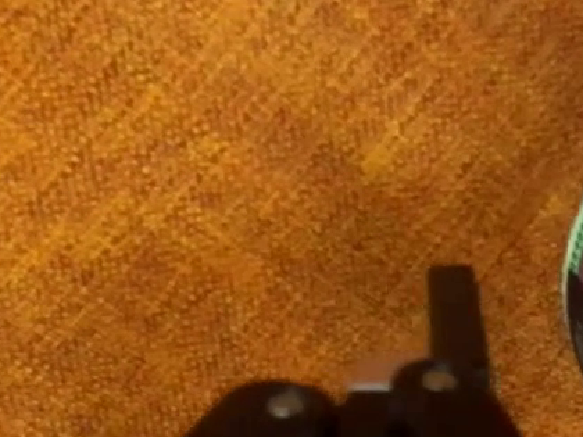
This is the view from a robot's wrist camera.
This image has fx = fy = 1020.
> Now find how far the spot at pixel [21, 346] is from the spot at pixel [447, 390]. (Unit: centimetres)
12.4
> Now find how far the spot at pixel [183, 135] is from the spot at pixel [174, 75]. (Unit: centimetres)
1.2
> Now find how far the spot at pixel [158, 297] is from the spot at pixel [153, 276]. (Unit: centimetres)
0.5
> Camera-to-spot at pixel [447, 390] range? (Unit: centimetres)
12.2
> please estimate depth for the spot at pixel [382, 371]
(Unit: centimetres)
22.3
